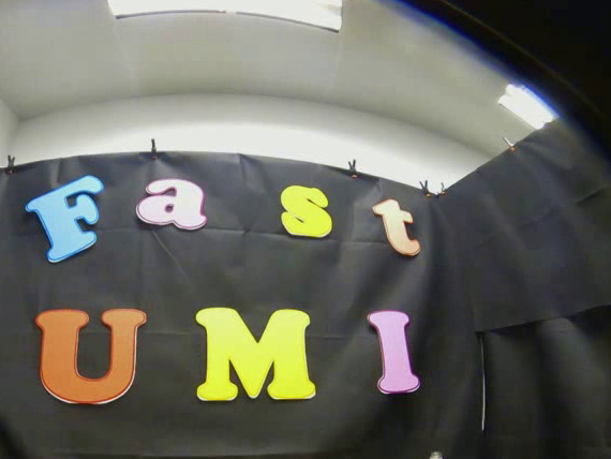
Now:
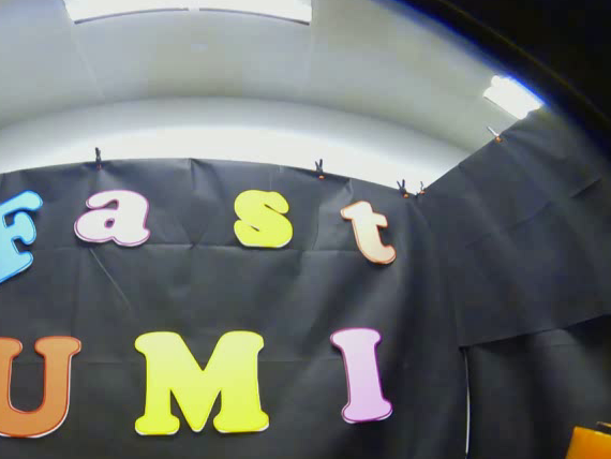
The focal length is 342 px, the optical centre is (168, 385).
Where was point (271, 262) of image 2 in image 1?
[314, 250]
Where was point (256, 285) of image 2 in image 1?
[302, 270]
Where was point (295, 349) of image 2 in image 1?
[337, 327]
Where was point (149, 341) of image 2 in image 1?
[209, 316]
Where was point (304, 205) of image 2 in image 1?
[341, 200]
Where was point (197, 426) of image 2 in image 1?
[253, 393]
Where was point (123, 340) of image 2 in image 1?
[185, 314]
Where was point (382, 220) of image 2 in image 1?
[408, 216]
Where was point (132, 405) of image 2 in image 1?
[194, 373]
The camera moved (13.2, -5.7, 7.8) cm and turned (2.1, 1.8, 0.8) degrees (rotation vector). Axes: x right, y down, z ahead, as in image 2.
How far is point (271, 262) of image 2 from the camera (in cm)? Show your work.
Same point in image 1: (314, 250)
Lens distortion: too large to triangulate
Depth ≈ 90.7 cm
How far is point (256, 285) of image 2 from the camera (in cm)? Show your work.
Same point in image 1: (302, 270)
Lens distortion: too large to triangulate
Depth ≈ 89.9 cm
